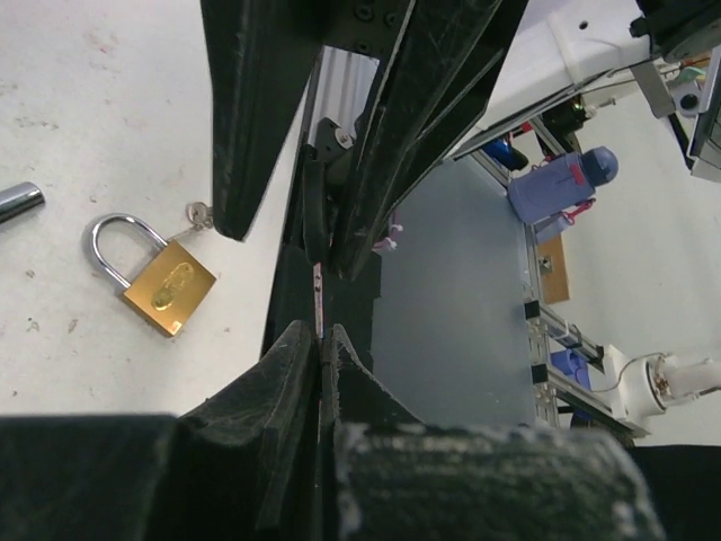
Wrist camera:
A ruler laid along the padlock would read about 10.0 centimetres.
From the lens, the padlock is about 38.5 centimetres away.
